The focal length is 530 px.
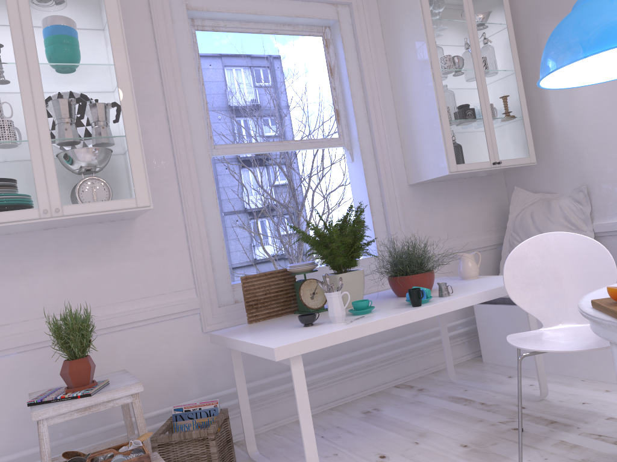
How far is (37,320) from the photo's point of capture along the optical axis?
2466mm

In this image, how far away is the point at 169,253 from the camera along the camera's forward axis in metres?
2.79

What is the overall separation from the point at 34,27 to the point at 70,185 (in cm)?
67

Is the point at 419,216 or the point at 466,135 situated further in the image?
the point at 419,216

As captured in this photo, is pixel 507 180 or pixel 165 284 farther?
pixel 507 180

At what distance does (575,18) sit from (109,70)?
6.05 ft

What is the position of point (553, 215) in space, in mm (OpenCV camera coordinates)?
(1648, -107, 3596)

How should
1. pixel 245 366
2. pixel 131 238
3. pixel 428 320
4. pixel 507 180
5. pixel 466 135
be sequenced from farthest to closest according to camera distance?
pixel 507 180, pixel 428 320, pixel 466 135, pixel 245 366, pixel 131 238

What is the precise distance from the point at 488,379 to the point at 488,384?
0.29 feet

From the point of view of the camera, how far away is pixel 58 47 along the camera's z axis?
225 centimetres

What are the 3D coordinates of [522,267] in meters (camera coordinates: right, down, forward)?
(0.93, 0.16, 2.32)

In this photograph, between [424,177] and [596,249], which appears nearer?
[596,249]

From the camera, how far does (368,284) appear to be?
11.0ft

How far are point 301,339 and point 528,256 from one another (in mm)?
1076

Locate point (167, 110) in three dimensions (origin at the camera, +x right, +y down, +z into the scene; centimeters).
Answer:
(-75, -64, 285)

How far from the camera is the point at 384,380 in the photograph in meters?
3.32

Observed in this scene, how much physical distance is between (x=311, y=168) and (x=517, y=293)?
116 inches

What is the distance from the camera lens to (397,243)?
351cm

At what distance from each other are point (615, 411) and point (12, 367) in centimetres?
271

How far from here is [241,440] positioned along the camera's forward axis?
2803 mm

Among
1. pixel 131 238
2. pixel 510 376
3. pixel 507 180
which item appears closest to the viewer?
pixel 131 238

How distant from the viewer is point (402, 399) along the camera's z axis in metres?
3.03

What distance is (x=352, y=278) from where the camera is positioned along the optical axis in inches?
103
